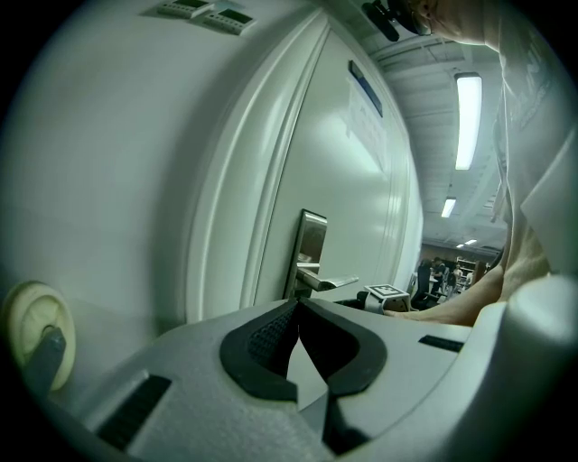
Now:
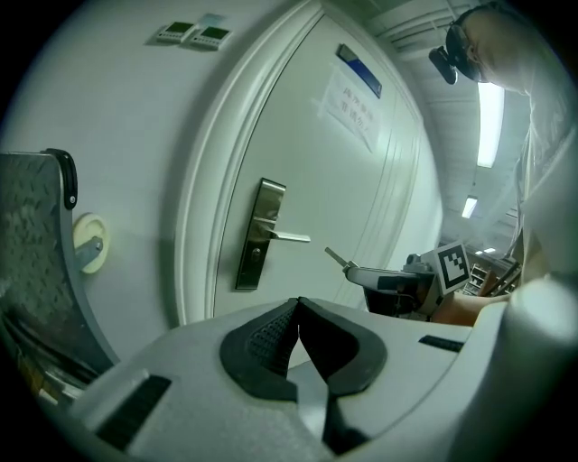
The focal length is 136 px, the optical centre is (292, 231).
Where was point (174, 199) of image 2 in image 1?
[176, 256]
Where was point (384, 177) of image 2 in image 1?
[391, 194]
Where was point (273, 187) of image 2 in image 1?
[315, 219]
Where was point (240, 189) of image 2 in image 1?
[277, 228]
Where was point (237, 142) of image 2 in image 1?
[273, 158]
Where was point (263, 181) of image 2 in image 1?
[304, 213]
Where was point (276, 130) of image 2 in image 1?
[313, 147]
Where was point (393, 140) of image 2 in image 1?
[393, 157]
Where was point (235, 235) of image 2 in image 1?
[271, 291]
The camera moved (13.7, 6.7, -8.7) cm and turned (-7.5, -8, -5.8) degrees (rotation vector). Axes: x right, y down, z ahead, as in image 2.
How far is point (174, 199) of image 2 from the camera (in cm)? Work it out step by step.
In image 1: (176, 256)
Lens distortion: too large to triangulate
Depth by eye: about 23.7 cm
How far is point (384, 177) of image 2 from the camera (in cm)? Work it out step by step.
In image 1: (391, 194)
Lens distortion: too large to triangulate
Depth by eye: about 56.7 cm
